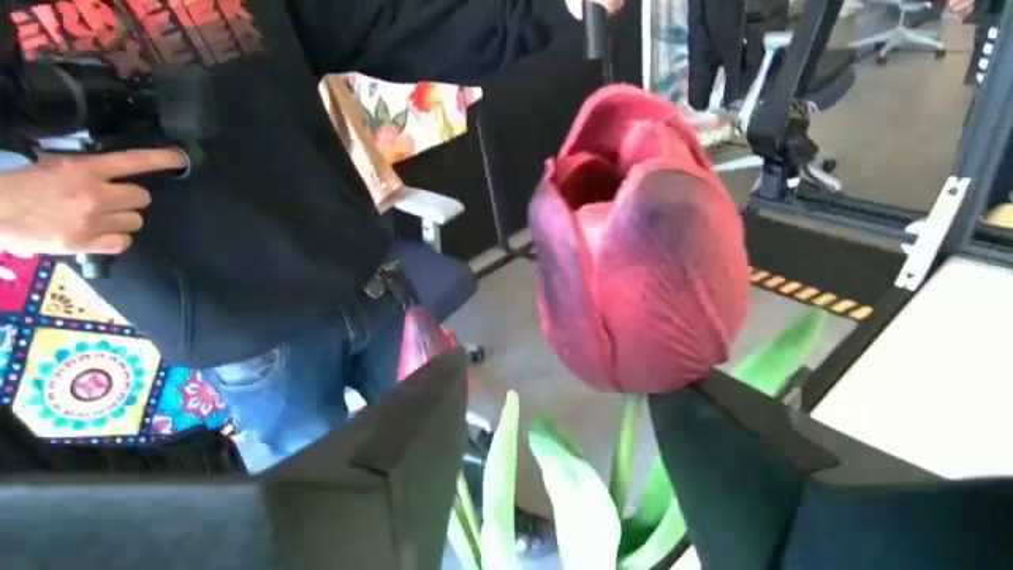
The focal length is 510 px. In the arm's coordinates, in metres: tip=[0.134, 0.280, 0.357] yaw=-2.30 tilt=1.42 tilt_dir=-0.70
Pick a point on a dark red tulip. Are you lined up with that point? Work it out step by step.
Dark red tulip: pixel (643, 252)
Going straight down, the gripper lands: below the picture
Offset right in the picture ≈ 0.016 m
Offset up in the picture ≈ -0.021 m, after correcting for the viewing angle (in raw pixels, the point is above the landing spot)
Picture right, in the arm's axes = (cos(yaw), sin(yaw)) = (cos(-2.30), sin(-2.30)) = (-0.666, -0.746)
Picture up, in the arm's axes = (-sin(yaw), cos(yaw)) = (0.746, -0.666)
Move = offset right × picture right + offset up × picture up = 0.016 × (-0.666, -0.746) + (-0.021) × (0.746, -0.666) = (-0.026, 0.002) m
Target = tip + move = (0.134, 0.280) + (-0.026, 0.002) = (0.108, 0.282) m
Length of the move = √((-0.026)² + 0.002²) = 0.026 m
Lined up (within 0.02 m)? 0.026 ≥ 0.02, so no
